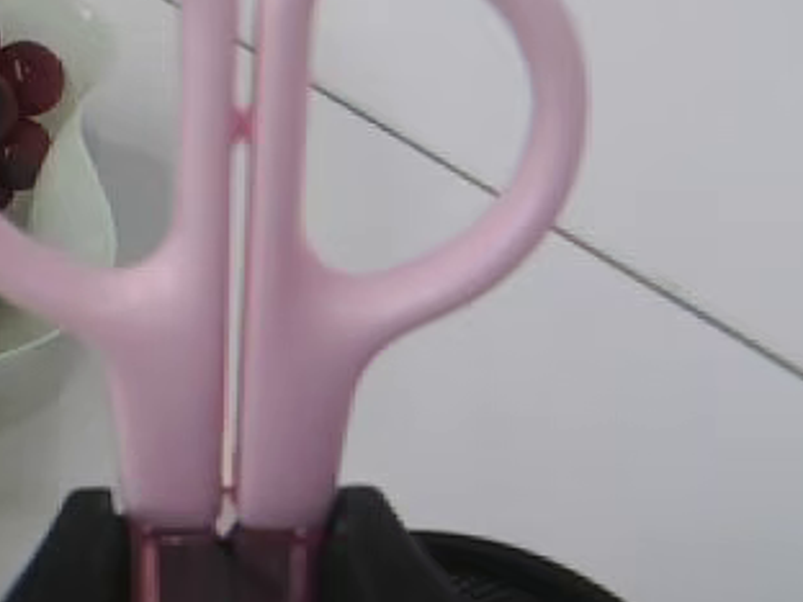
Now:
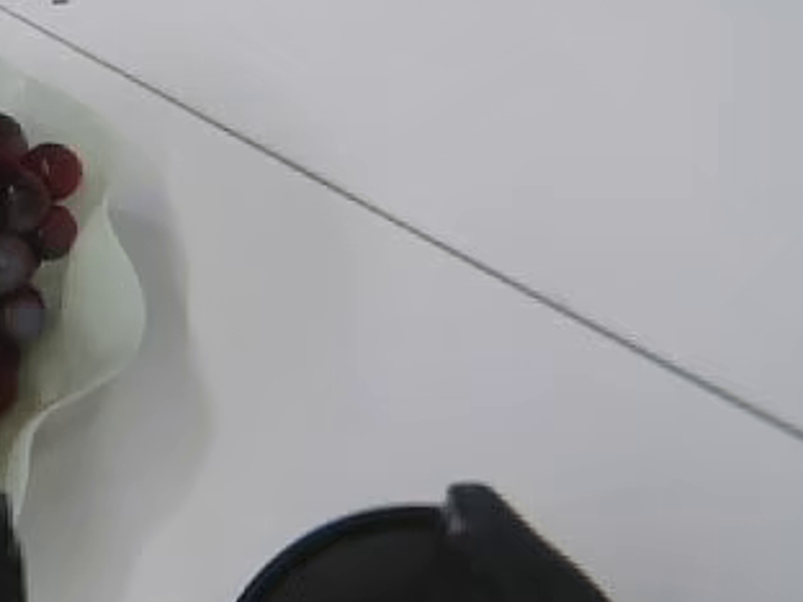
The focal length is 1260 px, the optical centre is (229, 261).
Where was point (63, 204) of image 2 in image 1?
[37, 119]
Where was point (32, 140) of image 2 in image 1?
[5, 35]
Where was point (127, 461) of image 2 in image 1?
[91, 452]
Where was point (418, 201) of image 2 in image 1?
[492, 153]
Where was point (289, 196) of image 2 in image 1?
[329, 139]
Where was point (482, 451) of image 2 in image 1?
[554, 474]
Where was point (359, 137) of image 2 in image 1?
[423, 73]
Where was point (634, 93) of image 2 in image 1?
[784, 33]
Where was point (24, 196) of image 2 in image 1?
out of view
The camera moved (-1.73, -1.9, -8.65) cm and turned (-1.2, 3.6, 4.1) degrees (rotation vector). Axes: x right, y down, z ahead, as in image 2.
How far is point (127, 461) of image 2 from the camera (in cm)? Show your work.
In image 1: (91, 452)
Lens distortion: small
With the camera's turn undone = (91, 452) rotated by (1.2, -3.6, -4.1) degrees = (24, 439)
Disparity in x = 24 - 127 = -103 px
Pixels from centre = 24 - 229 = -205 px
Depth = (focal length × move right - pixels from centre × move ahead) / disparity = (1260 × (-1.73) - (-205) × (-8.65)) / (-103) = (-2179.8 - 1773.25) / (-103) = -3953.05 / (-103) = 38.4 cm
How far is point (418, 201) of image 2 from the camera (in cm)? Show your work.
In image 1: (492, 153)
Lens distortion: small
With the camera's turn undone = (492, 153) rotated by (1.2, -3.6, -4.1) degrees = (402, 112)
Disparity in y = 112 - 201 = -89 px
Pixels from centre = 112 - 261 = -149 px
Depth = (focal length × move down - pixels from centre × move ahead) / disparity = (1260 × (-1.9) - (-149) × (-8.65)) / (-89) = (-2394 - 1288.85) / (-89) = -3682.85 / (-89) = 41.4 cm
